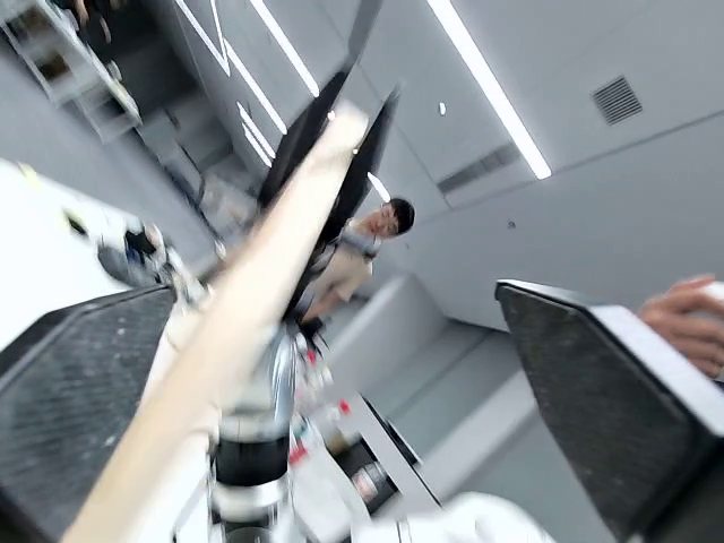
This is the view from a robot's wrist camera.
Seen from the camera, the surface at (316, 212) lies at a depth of 0.179 m.
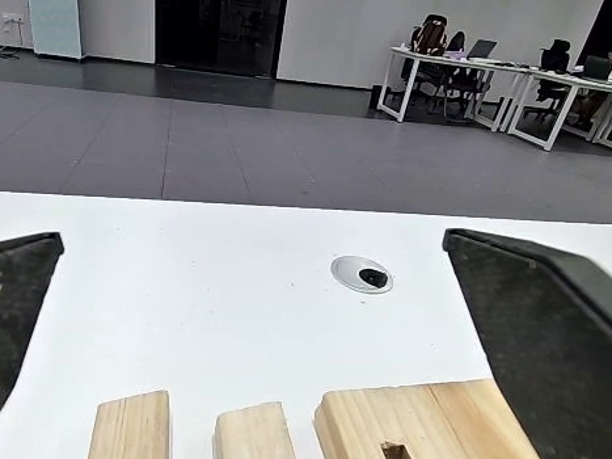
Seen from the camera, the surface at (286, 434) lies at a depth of 0.213 m.
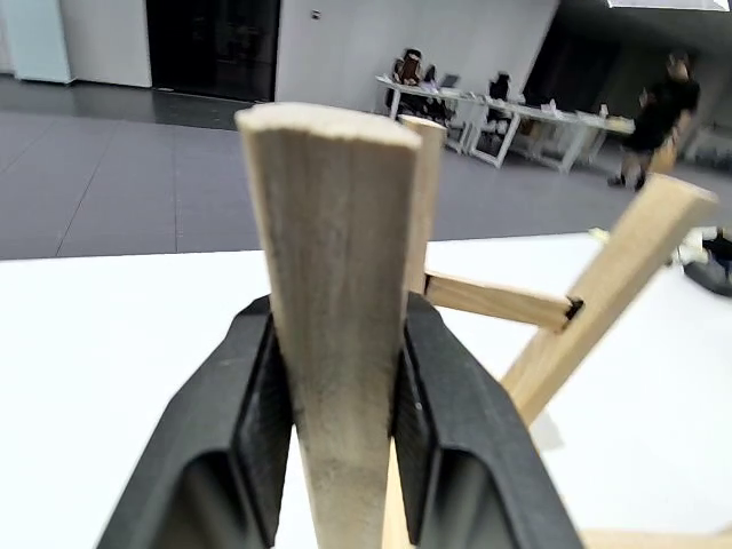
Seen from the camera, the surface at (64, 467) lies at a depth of 0.239 m.
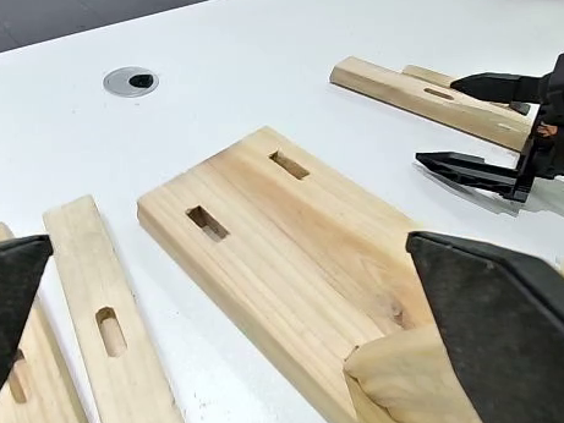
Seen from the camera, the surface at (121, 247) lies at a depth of 0.270 m.
